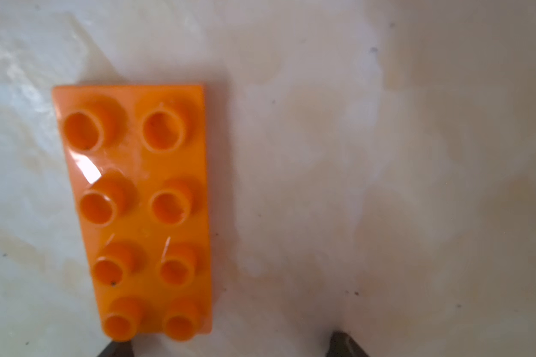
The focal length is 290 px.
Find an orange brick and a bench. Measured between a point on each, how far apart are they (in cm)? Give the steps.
Orange brick: pixel (139, 207), depth ≈ 7.2 cm
Bench: pixel (439, 119), depth ≈ 7.2 cm
Offset across the image ≈ 7.8 cm
Depth offset = 7.2 - 7.2 = 0.0 cm
Total distance = √(offset across the image² + depth offset²) = √(7.8² + 0.0²) = 7.8 cm
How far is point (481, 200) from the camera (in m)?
0.080
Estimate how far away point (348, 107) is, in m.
0.071
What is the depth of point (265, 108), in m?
0.071
